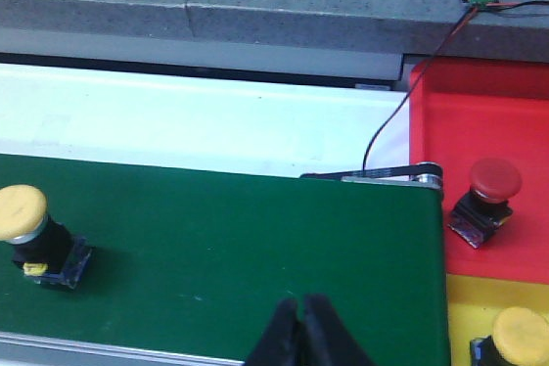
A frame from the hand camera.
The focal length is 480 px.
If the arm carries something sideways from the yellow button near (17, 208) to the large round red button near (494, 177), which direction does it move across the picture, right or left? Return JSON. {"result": "right"}
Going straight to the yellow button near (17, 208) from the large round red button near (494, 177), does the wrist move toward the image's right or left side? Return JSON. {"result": "left"}
